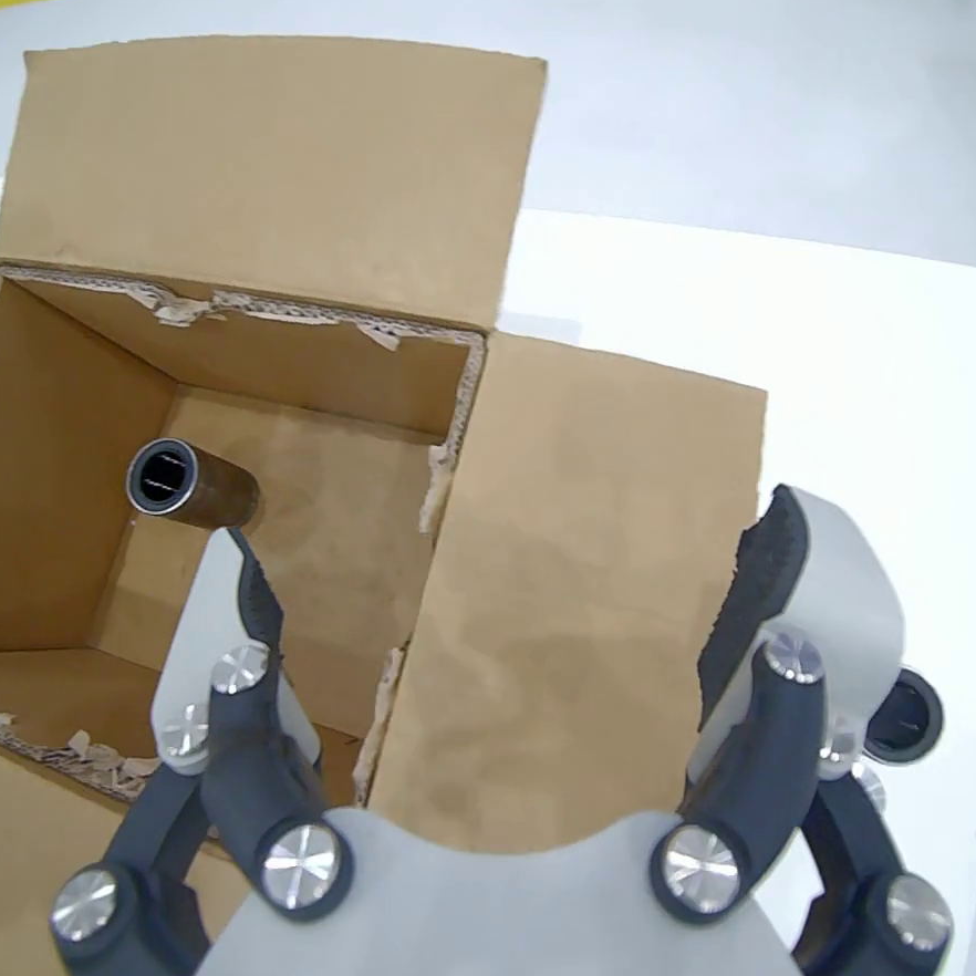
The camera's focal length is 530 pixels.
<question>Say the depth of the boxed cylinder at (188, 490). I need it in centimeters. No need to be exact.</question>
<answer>32 cm.</answer>
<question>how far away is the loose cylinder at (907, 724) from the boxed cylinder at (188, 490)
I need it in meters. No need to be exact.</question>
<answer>0.44 m.</answer>
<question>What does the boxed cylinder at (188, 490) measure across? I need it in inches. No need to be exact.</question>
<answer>2 in.</answer>
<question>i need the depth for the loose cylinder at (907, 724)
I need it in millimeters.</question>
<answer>265 mm.</answer>
